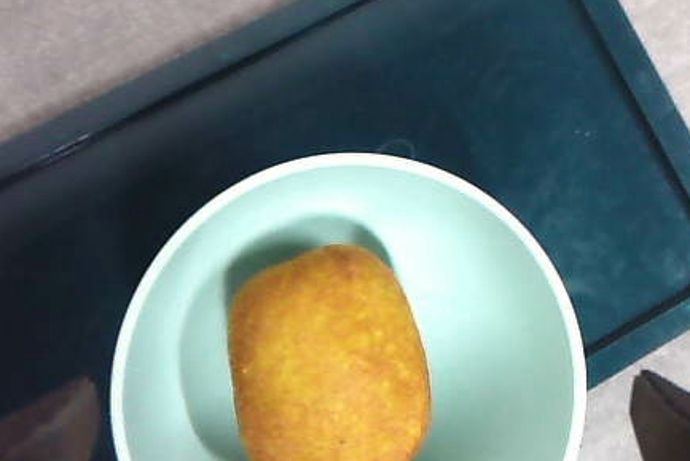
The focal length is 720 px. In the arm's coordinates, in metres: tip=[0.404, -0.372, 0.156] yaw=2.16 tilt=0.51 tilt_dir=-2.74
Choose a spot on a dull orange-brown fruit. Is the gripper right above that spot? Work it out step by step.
Dull orange-brown fruit: pixel (327, 372)
Where the gripper would land: (343, 370)
Error right in the image ≈ -0.004 m
Error up in the image ≈ -0.001 m
Image right, in the arm's axes = (cos(yaw), sin(yaw)) = (cos(2.16), sin(2.16)) = (-0.556, 0.831)
Image up, in the arm's axes = (-sin(yaw), cos(yaw)) = (-0.831, -0.556)
Move = error right × image right + error up × image up = -0.004 × (-0.556, 0.831) + (-0.001) × (-0.831, -0.556) = (0.003, -0.003) m
Target = tip + move = (0.404, -0.372) + (0.003, -0.003) = (0.407, -0.375) m
Distance to move = √(0.003² + (-0.003)²) = 0.004 m
Lined up (within 0.02 m)? 0.004 < 0.02, so yes
